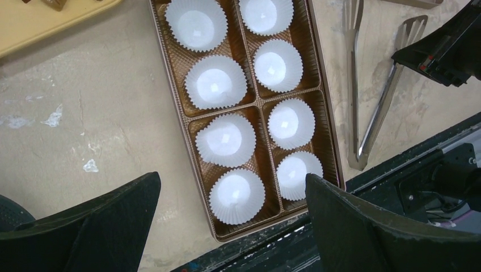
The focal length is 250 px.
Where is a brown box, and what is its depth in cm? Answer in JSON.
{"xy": [241, 43], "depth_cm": 30.7}
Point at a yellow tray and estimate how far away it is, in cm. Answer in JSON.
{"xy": [30, 21], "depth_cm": 26.1}
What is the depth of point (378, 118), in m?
0.430
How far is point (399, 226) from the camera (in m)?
0.072
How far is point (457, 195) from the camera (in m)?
0.419
